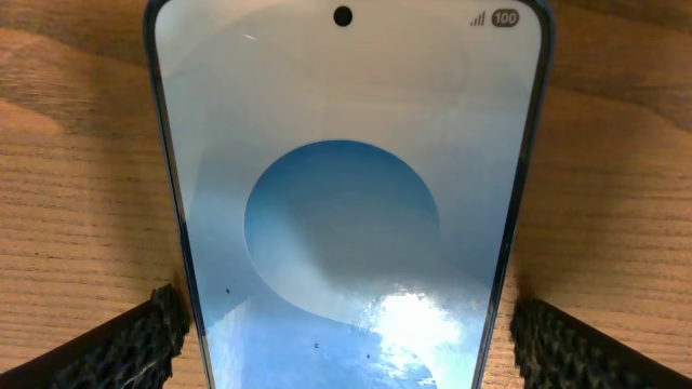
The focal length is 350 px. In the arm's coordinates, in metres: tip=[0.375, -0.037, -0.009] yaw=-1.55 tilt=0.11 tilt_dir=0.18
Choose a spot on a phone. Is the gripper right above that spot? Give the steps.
Phone: at (349, 107)
Going straight down, the gripper lands at: (345, 318)
Error right in the picture ≈ 0.001 m
Error up in the picture ≈ 0.057 m
Picture right, in the arm's axes = (cos(yaw), sin(yaw)) = (cos(-1.55), sin(-1.55)) = (0.021, -1.000)
Picture up, in the arm's axes = (-sin(yaw), cos(yaw)) = (1.000, 0.021)
Move = error right × picture right + error up × picture up = 0.001 × (0.021, -1.000) + 0.057 × (1.000, 0.021) = (0.057, 0.000) m
Target = tip + move = (0.375, -0.037) + (0.057, 0.000) = (0.432, -0.037) m
Distance to move = √(0.057² + 0.000²) = 0.057 m
Lined up (within 0.02 m)? 0.057 ≥ 0.02, so no
